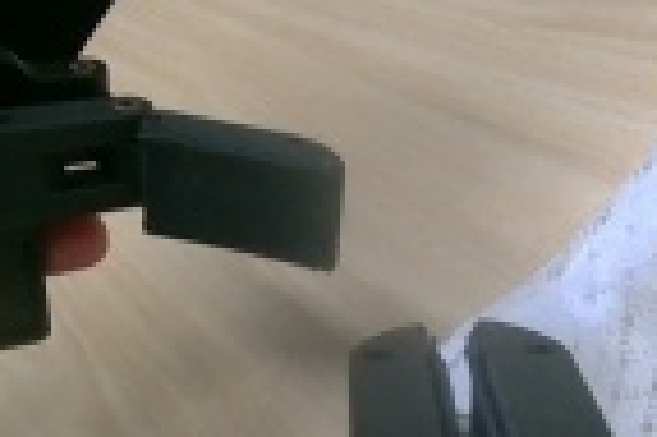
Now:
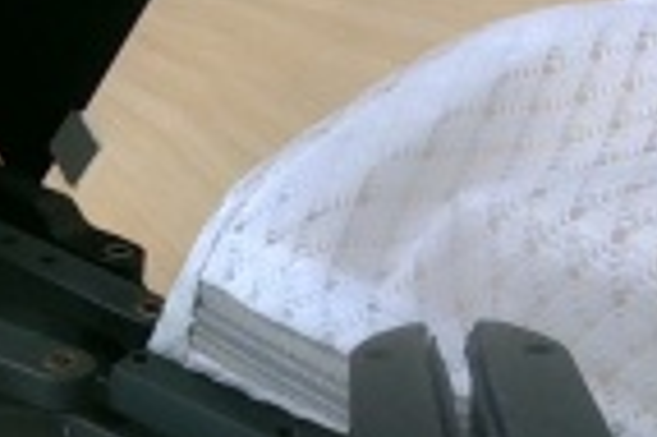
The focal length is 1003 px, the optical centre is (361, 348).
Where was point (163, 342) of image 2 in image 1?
moved
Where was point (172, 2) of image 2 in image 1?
[141, 3]
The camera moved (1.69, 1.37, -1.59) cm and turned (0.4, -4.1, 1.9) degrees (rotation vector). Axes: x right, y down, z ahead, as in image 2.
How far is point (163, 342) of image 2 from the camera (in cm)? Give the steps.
In image 1: it moved, so can't triangulate
Depth by eye ≈ 10.6 cm
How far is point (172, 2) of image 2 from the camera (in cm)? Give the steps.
In image 1: (141, 3)
Lens distortion: small
With the camera's turn undone = (141, 3) rotated by (-0.4, 4.1, -1.9) degrees = (205, 22)
Parallax in x = 205 - 172 = 33 px
Pixels from centre = 205 - 361 = -156 px
Depth = (focal length · move right - pixels from centre · move ahead) / parallax = (1003 · 1.69 - (-156) · (-1.59)) / 33 = (1695.07 - 248.04) / 33 = 1447.03 / 33 = 43.8 cm
